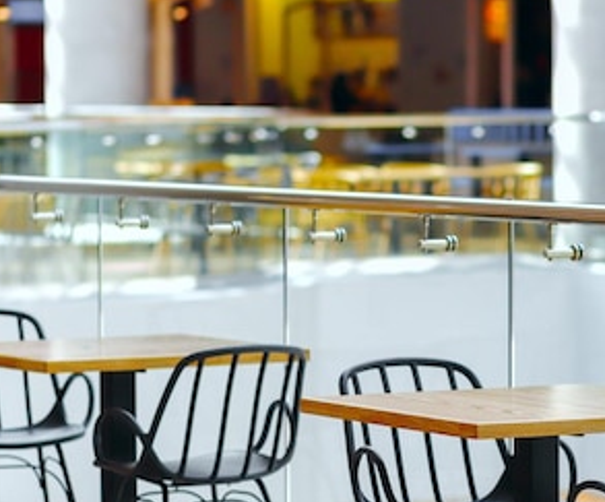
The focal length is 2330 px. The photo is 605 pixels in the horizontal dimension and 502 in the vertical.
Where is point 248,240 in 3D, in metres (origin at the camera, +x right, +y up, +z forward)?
(-0.19, 0.04, 8.35)

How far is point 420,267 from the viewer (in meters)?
7.52

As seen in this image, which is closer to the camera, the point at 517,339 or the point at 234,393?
the point at 517,339

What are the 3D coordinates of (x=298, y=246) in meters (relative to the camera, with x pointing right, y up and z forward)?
(-0.01, 0.01, 7.45)

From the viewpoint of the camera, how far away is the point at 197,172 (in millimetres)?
14329

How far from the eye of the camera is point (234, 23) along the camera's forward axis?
2943 centimetres

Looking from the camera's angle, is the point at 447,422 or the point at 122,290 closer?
the point at 447,422

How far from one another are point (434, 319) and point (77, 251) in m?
2.03

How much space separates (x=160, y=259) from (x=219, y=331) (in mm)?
498

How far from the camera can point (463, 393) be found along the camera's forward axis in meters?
5.29

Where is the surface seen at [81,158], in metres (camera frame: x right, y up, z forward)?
(-1.23, 0.52, 13.06)

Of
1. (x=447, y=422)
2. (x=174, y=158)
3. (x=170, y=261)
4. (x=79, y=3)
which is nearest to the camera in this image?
(x=447, y=422)

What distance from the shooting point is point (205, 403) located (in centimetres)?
767

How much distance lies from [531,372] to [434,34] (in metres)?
22.1

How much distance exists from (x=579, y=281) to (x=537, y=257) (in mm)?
188

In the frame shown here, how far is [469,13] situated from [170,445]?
20246 millimetres

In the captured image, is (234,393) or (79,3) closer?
(234,393)

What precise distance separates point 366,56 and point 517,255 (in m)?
22.5

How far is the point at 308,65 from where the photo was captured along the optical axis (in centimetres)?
2906

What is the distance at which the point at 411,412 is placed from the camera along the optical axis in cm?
492

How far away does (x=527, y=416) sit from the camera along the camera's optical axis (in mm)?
4822

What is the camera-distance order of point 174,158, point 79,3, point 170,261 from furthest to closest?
point 79,3
point 174,158
point 170,261

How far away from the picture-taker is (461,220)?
6.53 meters
